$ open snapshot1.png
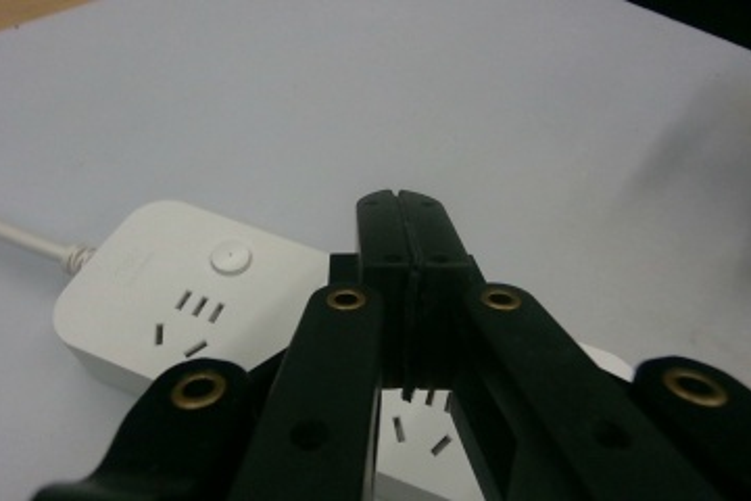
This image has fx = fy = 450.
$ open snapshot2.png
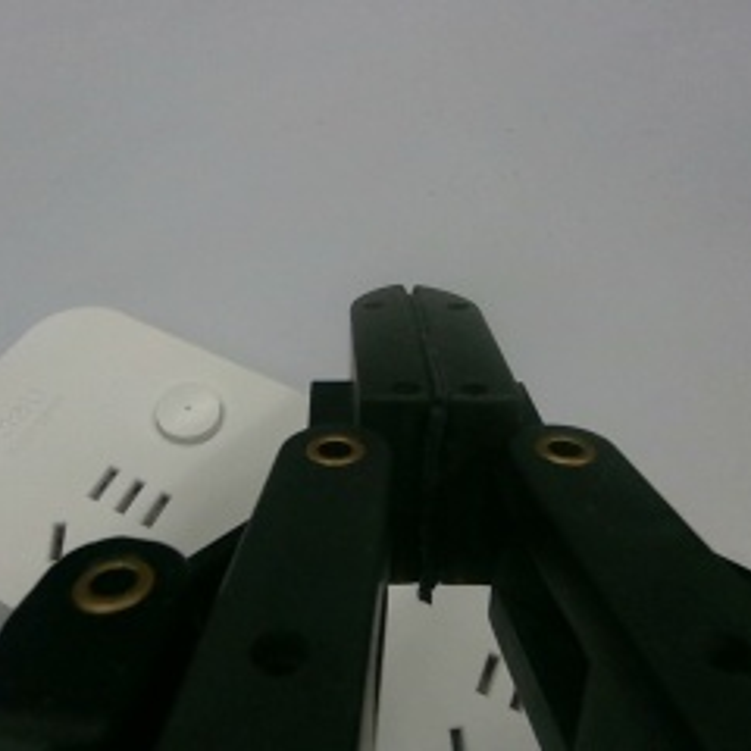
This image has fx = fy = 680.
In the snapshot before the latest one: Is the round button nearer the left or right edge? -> left
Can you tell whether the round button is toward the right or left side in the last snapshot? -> left
